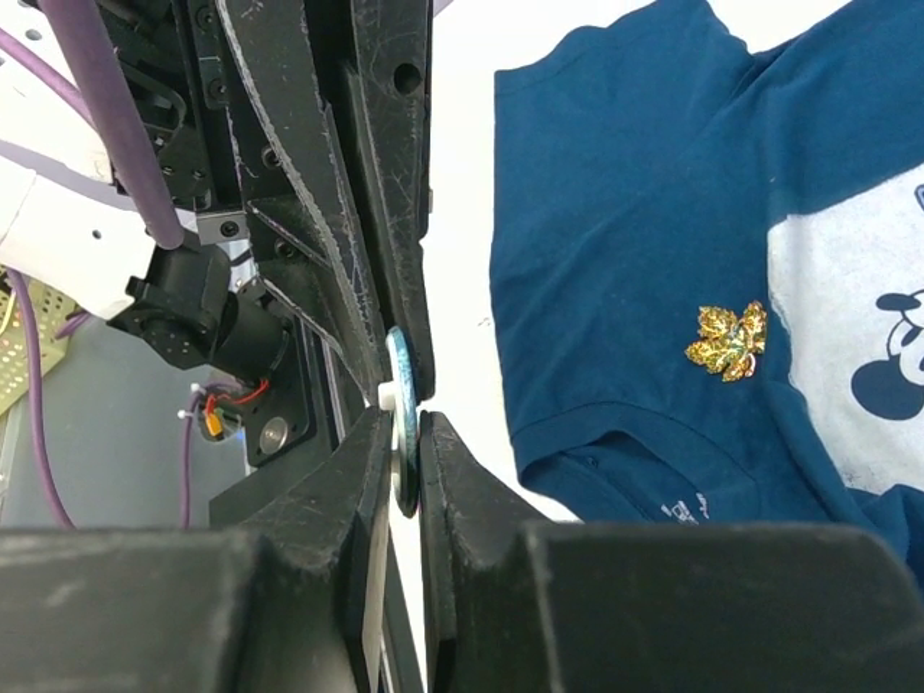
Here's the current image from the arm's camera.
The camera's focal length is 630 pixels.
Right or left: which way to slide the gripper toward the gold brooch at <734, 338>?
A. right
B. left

A

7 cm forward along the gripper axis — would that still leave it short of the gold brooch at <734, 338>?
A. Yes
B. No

A

